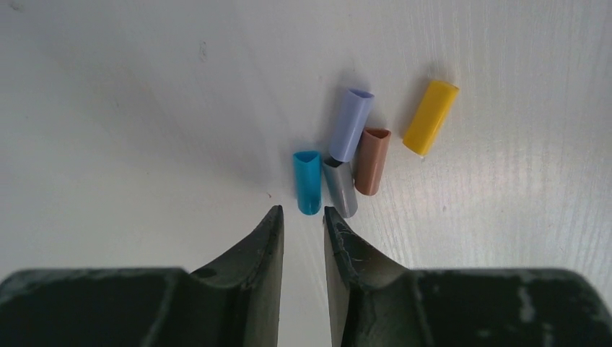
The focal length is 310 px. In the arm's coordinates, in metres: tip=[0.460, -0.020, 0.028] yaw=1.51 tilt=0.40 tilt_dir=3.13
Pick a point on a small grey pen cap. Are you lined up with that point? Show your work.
Small grey pen cap: pixel (336, 170)
Where the gripper would land: (304, 205)
Error right in the picture ≈ 0.015 m
Error up in the picture ≈ 0.021 m
Picture right, in the arm's axes = (cos(yaw), sin(yaw)) = (cos(1.51), sin(1.51)) = (0.061, 0.998)
Picture up, in the arm's axes = (-sin(yaw), cos(yaw)) = (-0.998, 0.061)
Move = error right × picture right + error up × picture up = 0.015 × (0.061, 0.998) + 0.021 × (-0.998, 0.061) = (-0.020, 0.016) m
Goal = tip + move = (0.460, -0.020) + (-0.020, 0.016) = (0.440, -0.004) m
Length of the move = √((-0.020)² + 0.016²) = 0.026 m
Lined up (within 0.02 m)? 0.026 ≥ 0.02, so no
